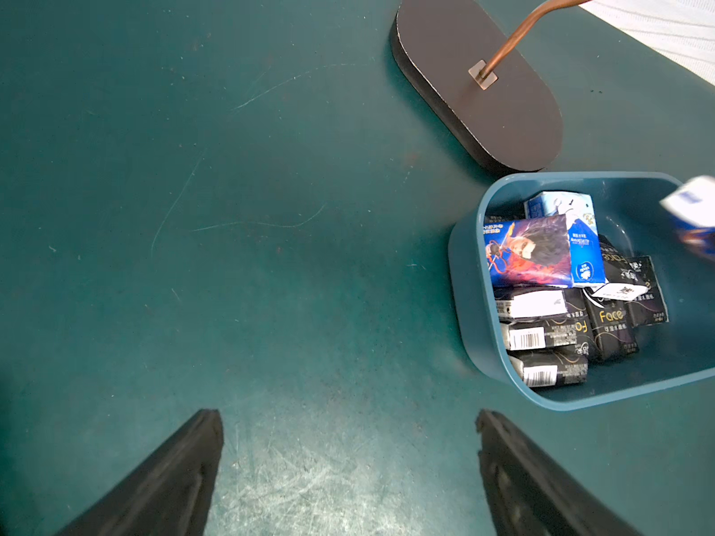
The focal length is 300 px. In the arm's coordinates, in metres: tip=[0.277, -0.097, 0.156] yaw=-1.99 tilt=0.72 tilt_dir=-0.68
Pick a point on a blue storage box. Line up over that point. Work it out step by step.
Blue storage box: at (686, 352)
Going straight down, the gripper lands at: (309, 374)
Gap right in the image ≈ 0.318 m
Gap up in the image ≈ 0.011 m
Image right, in the arm's axes = (cos(yaw), sin(yaw)) = (cos(-1.99), sin(-1.99)) = (-0.407, -0.913)
Image up, in the arm's axes = (-sin(yaw), cos(yaw)) = (0.913, -0.407)
Move = gap right × image right + gap up × image up = 0.318 × (-0.407, -0.913) + 0.011 × (0.913, -0.407) = (-0.119, -0.295) m
New position = tip + move = (0.277, -0.097) + (-0.119, -0.295) = (0.158, -0.392) m
Distance to move = √((-0.119)² + (-0.295)²) = 0.318 m
Lined up before moving (within 0.02 m)? 0.318 ≥ 0.02, so no
